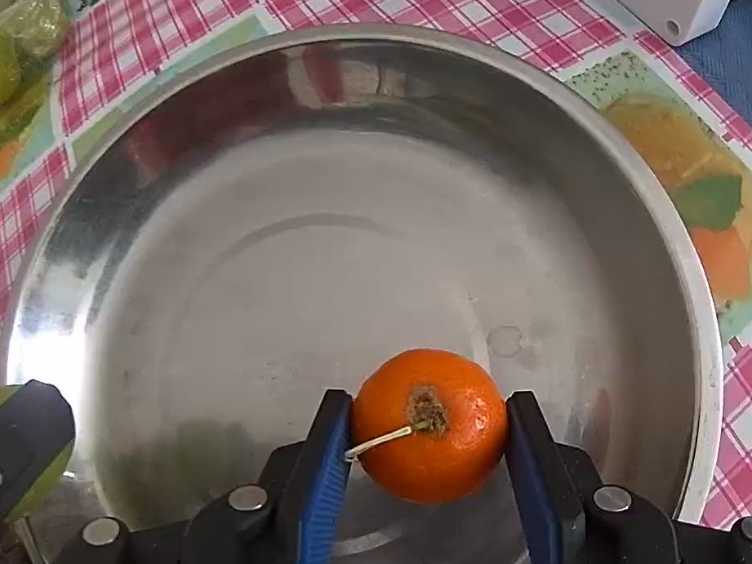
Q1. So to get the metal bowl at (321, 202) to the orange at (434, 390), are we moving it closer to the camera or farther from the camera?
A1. closer

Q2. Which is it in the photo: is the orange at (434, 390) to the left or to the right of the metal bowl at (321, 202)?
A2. right

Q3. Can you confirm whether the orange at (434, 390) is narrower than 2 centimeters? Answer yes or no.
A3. No.

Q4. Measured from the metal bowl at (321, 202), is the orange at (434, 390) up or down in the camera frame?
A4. down

